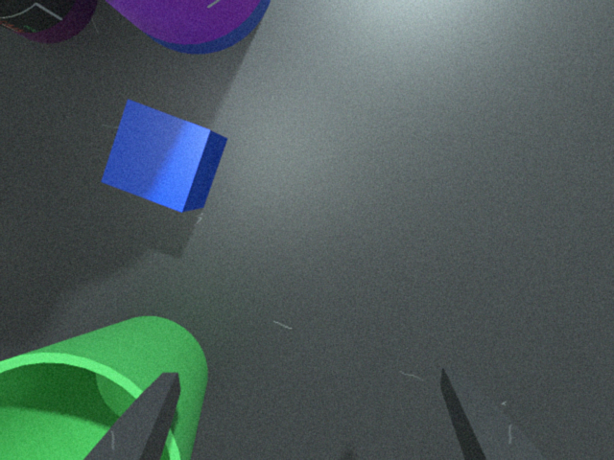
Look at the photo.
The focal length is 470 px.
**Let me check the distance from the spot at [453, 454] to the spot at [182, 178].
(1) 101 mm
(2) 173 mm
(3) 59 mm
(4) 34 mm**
(2)

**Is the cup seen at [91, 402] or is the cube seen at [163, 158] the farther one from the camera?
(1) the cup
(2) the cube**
(1)

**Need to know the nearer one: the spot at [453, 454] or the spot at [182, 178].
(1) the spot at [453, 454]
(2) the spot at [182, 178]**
(2)

